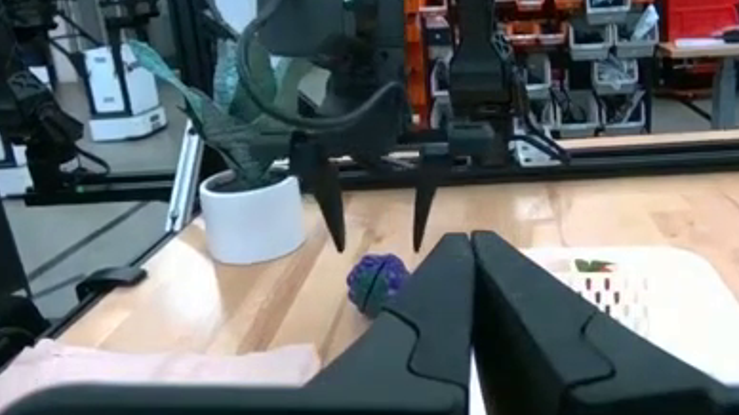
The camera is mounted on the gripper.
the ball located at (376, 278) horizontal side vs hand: left
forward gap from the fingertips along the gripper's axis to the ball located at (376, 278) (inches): 12.3
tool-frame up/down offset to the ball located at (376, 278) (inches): down by 8.0
